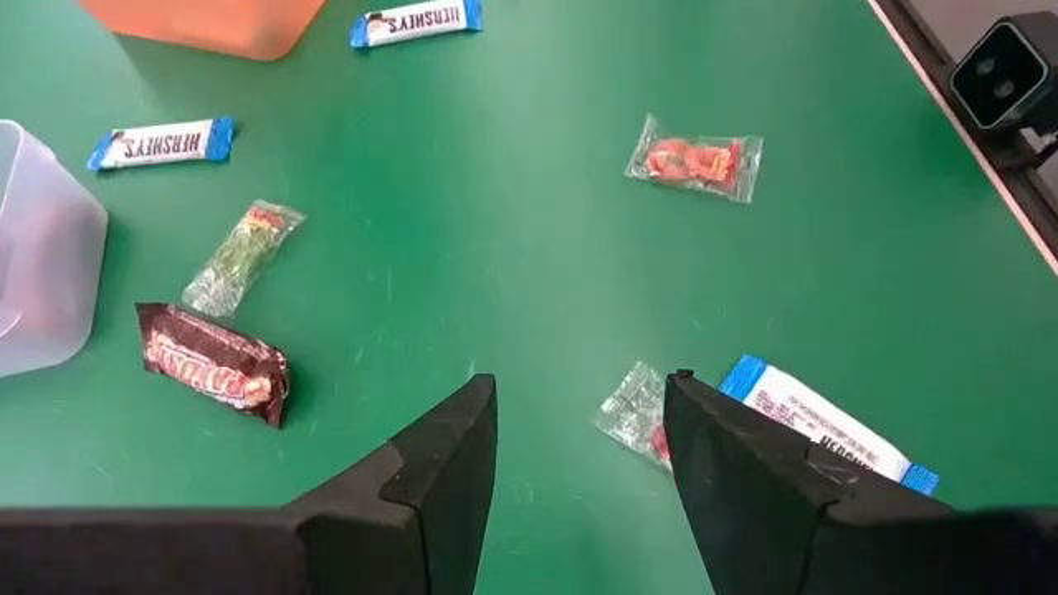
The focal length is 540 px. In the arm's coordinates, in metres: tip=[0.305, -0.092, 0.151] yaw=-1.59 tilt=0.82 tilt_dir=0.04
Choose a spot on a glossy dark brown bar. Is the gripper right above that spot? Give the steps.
Glossy dark brown bar: at (210, 359)
Spot straight below the gripper: (579, 493)
Offset right in the image ≈ -0.181 m
Offset up in the image ≈ 0.063 m
Image right, in the arm's axes = (cos(yaw), sin(yaw)) = (cos(-1.59), sin(-1.59)) = (-0.019, -1.000)
Image up, in the arm's axes = (-sin(yaw), cos(yaw)) = (1.000, -0.019)
Move = offset right * image right + offset up * image up = -0.181 * (-0.019, -1.000) + 0.063 * (1.000, -0.019) = (0.066, 0.180) m
Goal = tip + move = (0.305, -0.092) + (0.066, 0.180) = (0.371, 0.088) m
Distance to move = sqrt(0.066^2 + 0.180^2) = 0.192 m
Lined up (within 0.02 m)? 0.192 >= 0.02, so no
